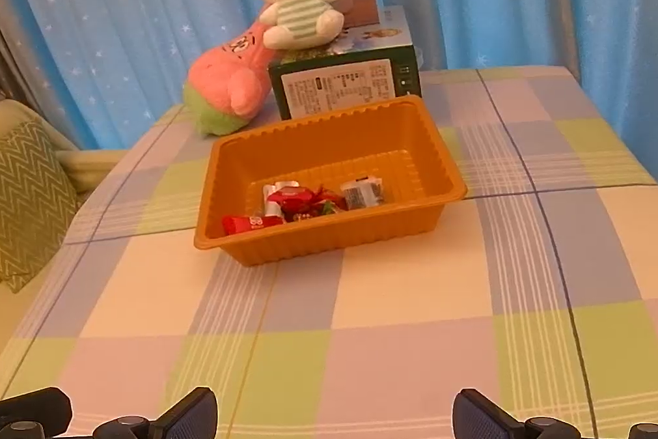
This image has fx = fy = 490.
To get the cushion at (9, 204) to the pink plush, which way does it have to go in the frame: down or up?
up

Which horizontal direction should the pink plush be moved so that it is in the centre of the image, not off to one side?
right

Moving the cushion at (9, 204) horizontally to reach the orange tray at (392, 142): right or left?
right

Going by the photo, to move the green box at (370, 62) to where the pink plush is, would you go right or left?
left

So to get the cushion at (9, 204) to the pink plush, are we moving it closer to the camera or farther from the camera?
closer

